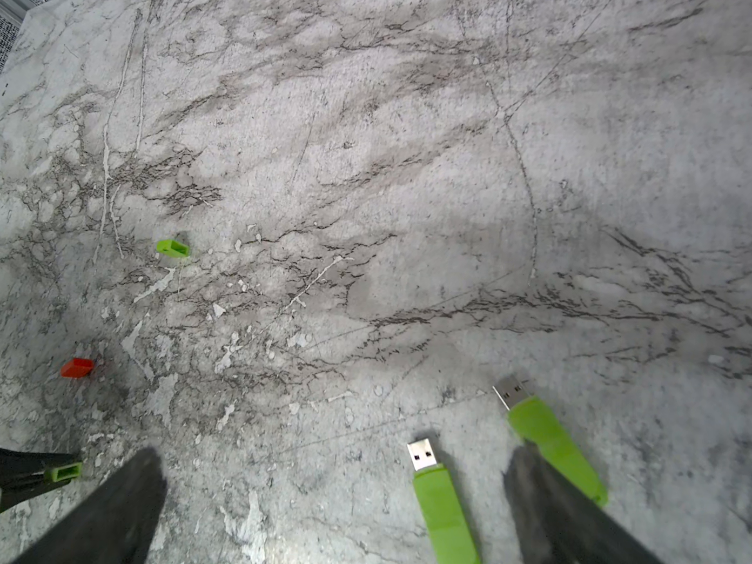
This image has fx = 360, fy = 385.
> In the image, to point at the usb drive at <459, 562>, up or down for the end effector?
Down.
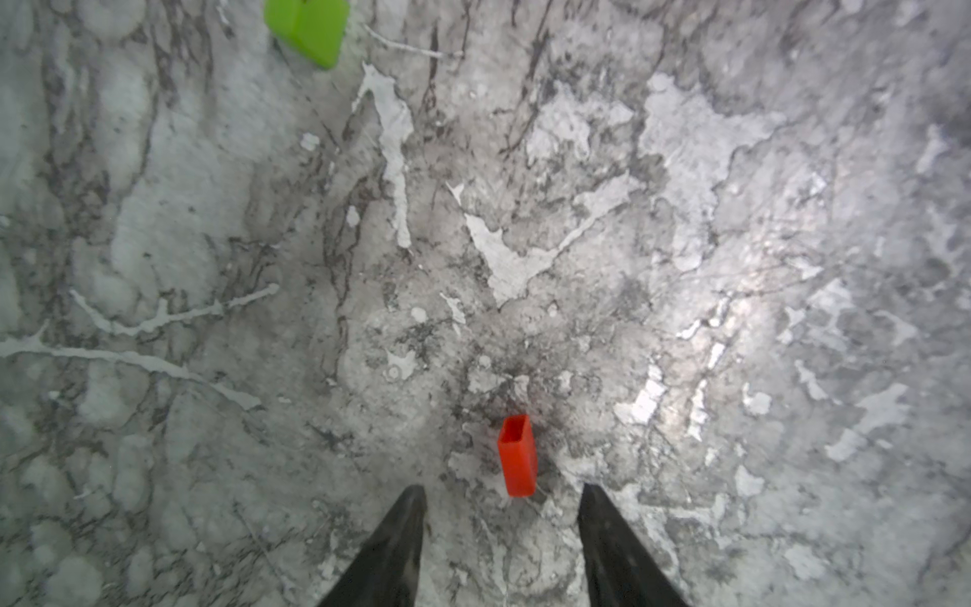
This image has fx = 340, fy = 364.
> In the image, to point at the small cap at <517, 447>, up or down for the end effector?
Up.
